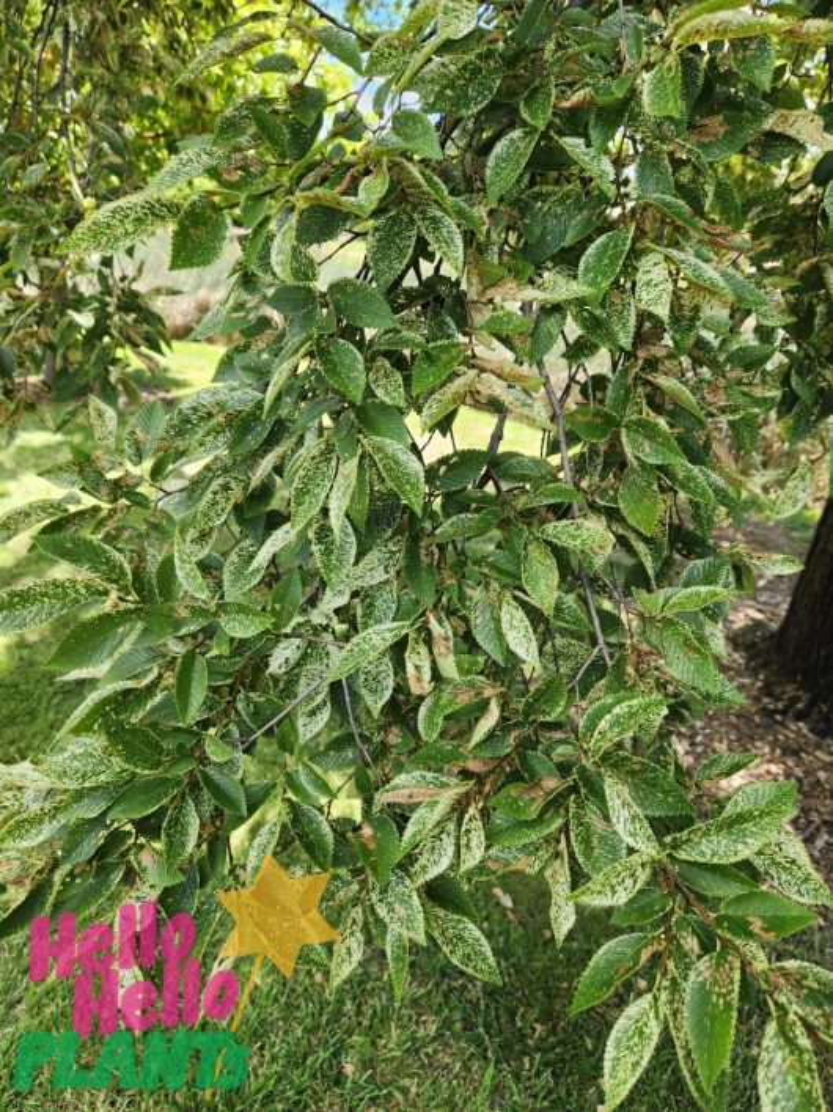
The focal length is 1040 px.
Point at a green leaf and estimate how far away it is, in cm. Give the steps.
Location: (712, 1012)
Endpoints: (708, 1090), (717, 950)
Size in the image = sqrt((717 - 708)^2 + (1090 - 950)^2) = 140 px
Real size ≈ 5.8 cm
Distance = focal length * real size / size in the image = 1040 * 5.8 / 140 = 43.1 cm
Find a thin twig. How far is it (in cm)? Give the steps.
Location: (574, 504)
Endpoints: (539, 359), (609, 664)
Size in the image = sqrt((609 - 539)^2 + (664 - 359)^2) = 313 px
Real size ≈ 19.0 cm
Distance = focal length * real size / size in the image = 1040 * 19.0 / 313 = 63.1 cm
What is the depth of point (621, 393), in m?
0.59
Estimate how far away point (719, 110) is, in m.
0.60
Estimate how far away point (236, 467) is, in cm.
60.6
